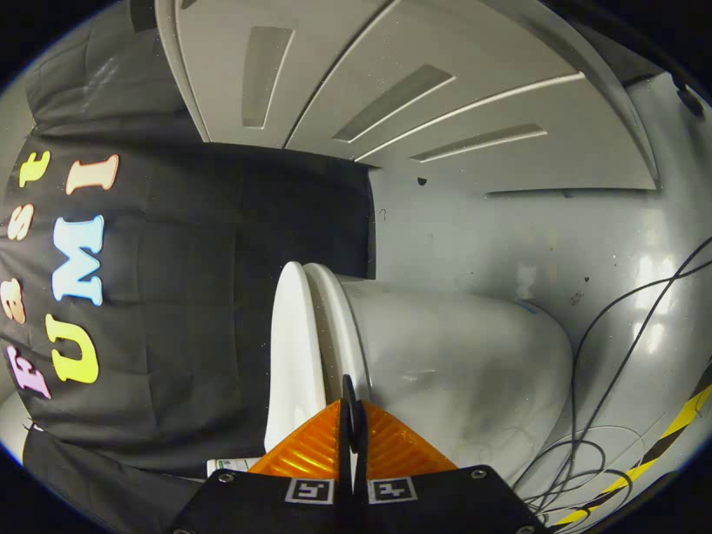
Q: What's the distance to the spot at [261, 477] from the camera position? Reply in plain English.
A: The image puts the spot at [261, 477] at a depth of 61 mm.
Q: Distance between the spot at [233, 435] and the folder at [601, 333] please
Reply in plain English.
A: I can't tell, because I don't see any folder.
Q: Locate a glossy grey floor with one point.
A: [481, 236]
